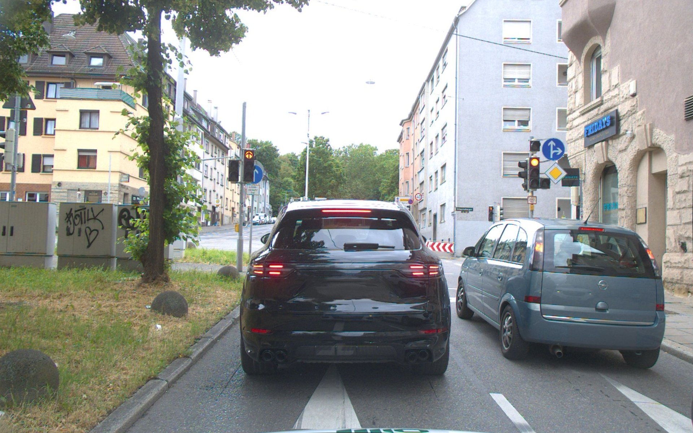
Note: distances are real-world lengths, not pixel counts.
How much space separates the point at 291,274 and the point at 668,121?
1082 cm

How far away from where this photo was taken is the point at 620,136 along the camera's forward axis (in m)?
14.7

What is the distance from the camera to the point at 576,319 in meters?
6.15

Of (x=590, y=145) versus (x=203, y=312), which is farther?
(x=590, y=145)

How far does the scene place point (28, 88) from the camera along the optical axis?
9.96 meters

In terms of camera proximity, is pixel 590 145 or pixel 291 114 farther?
pixel 291 114

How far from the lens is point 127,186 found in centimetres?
4782

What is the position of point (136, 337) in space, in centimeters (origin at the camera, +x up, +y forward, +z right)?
(-128, 629, -233)

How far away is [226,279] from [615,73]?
36.2 ft

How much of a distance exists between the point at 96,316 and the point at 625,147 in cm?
1261

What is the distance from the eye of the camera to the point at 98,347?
5.65 m

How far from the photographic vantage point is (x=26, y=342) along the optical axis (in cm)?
541

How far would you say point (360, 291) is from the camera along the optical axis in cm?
485

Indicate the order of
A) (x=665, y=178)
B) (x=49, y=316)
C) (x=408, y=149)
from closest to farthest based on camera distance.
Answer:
(x=49, y=316), (x=665, y=178), (x=408, y=149)

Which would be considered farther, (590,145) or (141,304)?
(590,145)

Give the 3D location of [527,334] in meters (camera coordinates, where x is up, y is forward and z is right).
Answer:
(-1.28, 6.44, 1.94)

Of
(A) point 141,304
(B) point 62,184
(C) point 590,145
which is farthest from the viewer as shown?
(B) point 62,184

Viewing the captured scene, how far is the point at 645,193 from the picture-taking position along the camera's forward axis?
13.8 metres

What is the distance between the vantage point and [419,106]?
54.4m

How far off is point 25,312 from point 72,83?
160ft

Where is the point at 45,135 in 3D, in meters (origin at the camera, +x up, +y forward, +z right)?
(6.32, 49.59, -26.10)

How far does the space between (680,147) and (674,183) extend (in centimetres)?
73

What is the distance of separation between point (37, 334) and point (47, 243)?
6.93 m
